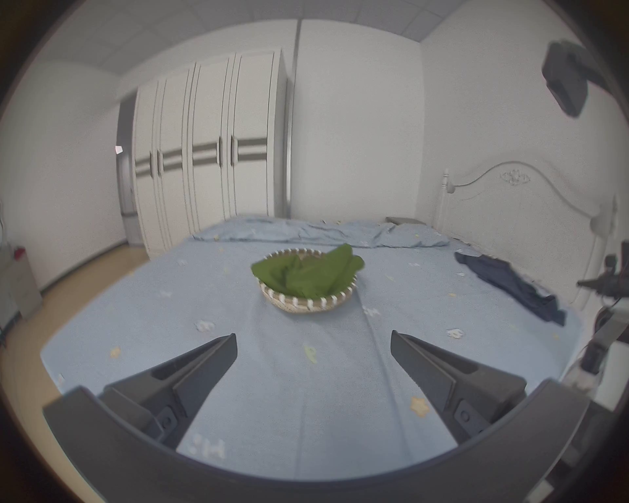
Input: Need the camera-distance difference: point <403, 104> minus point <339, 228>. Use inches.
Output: 15.0
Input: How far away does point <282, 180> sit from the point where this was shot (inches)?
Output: 65.8
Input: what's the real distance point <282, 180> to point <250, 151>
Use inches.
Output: 20.4
